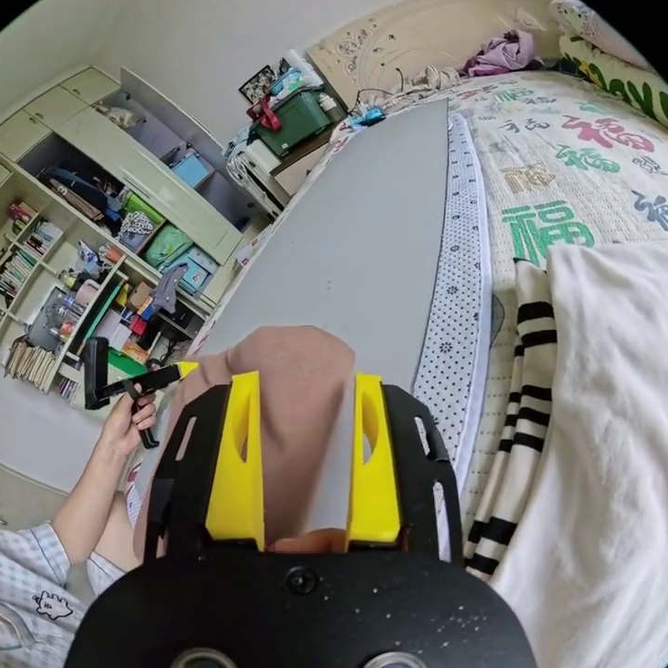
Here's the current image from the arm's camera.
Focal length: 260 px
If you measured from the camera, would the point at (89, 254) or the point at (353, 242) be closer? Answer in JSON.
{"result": "point at (353, 242)"}

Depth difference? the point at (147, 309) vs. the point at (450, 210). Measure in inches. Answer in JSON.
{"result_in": 64.4}

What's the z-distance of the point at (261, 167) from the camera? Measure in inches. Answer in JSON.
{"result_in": 74.2}

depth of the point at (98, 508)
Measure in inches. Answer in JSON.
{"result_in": 11.7}

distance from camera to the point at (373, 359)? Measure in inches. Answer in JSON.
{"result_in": 10.2}

